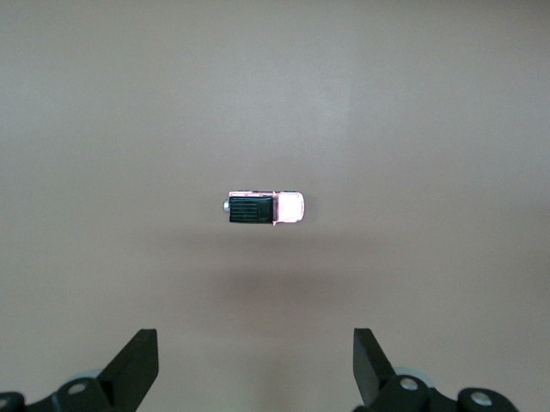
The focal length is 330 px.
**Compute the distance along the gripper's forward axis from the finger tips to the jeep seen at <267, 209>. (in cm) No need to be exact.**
37 cm

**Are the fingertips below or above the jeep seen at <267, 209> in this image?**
below

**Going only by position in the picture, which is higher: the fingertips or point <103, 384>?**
the fingertips

